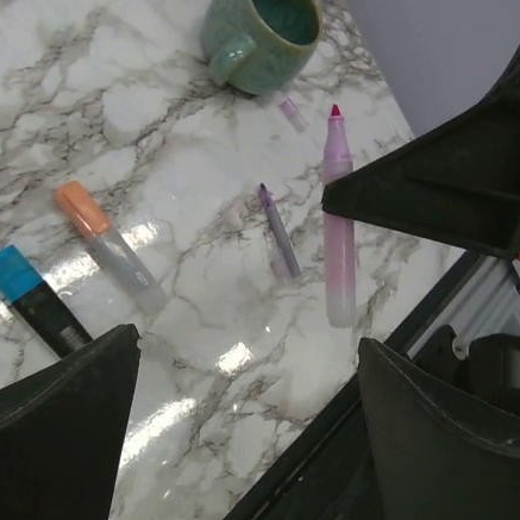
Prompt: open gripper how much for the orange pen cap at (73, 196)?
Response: Just about 2.1 cm.

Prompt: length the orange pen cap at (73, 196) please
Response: 4.4 cm or so.

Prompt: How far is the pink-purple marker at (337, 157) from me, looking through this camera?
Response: About 21.5 cm.

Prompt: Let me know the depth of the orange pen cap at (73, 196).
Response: Its depth is about 34.6 cm.

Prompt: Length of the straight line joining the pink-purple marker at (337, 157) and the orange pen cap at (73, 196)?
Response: Estimated: 22.0 cm.

